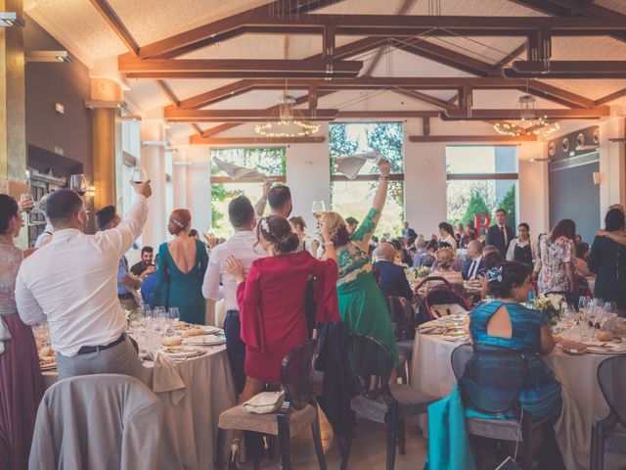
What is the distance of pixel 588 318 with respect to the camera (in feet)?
12.2

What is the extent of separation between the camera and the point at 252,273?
3.05m

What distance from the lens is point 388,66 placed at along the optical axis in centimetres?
1495

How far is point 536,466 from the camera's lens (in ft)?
10.4

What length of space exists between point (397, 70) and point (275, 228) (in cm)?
1304

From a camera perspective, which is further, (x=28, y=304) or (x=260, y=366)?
(x=260, y=366)

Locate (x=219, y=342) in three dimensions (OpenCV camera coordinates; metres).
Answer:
(-0.58, 0.66, 3.59)

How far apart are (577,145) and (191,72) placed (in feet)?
37.3

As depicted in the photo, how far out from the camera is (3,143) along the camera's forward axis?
5.21 meters

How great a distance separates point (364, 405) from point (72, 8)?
6.16 metres

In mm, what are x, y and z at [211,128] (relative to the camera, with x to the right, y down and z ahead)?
(-3029, -3176, 17422)

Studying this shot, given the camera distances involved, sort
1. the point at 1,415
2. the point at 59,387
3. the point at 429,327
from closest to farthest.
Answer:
the point at 59,387 → the point at 1,415 → the point at 429,327

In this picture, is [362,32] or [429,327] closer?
[429,327]

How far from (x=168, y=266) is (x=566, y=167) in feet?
50.2

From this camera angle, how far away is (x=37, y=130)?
6910 millimetres

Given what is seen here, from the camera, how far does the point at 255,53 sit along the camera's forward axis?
38.8 feet

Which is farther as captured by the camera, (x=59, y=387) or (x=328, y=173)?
(x=328, y=173)

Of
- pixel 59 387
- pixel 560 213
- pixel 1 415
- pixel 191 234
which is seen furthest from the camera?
pixel 560 213

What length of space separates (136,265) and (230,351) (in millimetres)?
4886

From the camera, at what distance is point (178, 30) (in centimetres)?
915

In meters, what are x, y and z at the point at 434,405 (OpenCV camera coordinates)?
(0.62, 0.87, 2.97)

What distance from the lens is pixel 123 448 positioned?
2182 millimetres

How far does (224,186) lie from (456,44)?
27.2ft
